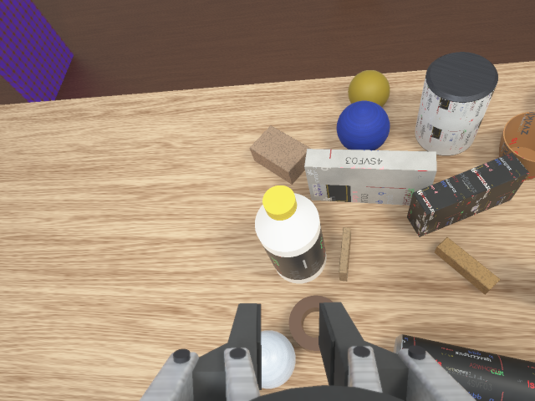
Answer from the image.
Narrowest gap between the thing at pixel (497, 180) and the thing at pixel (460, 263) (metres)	0.017
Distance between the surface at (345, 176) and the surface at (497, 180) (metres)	0.158
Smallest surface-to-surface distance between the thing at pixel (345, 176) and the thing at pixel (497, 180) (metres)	0.004
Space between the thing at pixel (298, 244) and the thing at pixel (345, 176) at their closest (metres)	0.047
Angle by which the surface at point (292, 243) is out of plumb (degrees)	33
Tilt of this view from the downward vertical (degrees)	30
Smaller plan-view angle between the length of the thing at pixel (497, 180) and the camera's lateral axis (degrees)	19
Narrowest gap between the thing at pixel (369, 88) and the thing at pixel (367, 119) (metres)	0.005
